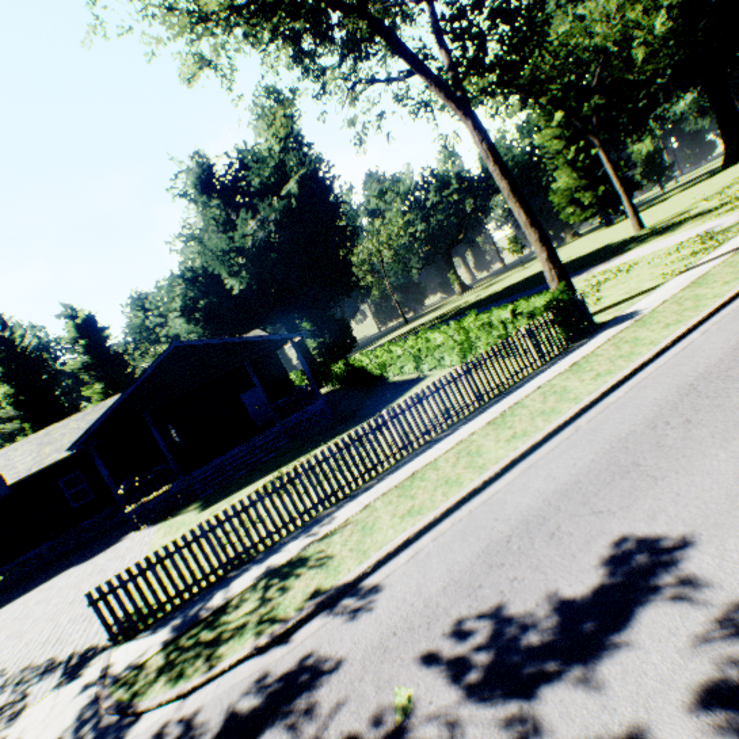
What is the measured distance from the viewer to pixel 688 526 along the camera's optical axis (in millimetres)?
4743

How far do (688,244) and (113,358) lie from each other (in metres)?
61.6

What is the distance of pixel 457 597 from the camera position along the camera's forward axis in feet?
17.6

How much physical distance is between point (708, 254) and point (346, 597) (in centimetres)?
1730

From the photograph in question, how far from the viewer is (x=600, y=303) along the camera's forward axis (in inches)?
688

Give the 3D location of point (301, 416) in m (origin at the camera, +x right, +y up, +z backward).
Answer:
(-3.42, -2.37, -21.55)

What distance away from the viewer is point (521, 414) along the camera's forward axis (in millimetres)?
9821

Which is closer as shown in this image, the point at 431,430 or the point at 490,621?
the point at 490,621

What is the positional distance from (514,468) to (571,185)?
6516cm

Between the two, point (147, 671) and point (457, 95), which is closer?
point (147, 671)

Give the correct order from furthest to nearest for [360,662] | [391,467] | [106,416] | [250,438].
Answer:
[250,438] > [106,416] > [391,467] > [360,662]

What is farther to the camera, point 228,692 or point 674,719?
point 228,692

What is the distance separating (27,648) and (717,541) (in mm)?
14994

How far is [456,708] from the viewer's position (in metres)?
3.98

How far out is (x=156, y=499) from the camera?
1884 centimetres

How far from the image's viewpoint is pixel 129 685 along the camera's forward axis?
265 inches

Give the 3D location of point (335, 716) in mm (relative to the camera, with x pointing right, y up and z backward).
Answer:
(-359, -3593, -4509)

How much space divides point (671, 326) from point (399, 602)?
928 cm

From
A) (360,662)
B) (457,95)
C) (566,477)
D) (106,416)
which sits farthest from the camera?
(106,416)

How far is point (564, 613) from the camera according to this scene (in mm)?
4417

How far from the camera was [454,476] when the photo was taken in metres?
8.38

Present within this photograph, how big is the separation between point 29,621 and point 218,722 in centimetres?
1263

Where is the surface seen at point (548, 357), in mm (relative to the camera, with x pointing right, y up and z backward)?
(5271, 363, -13085)
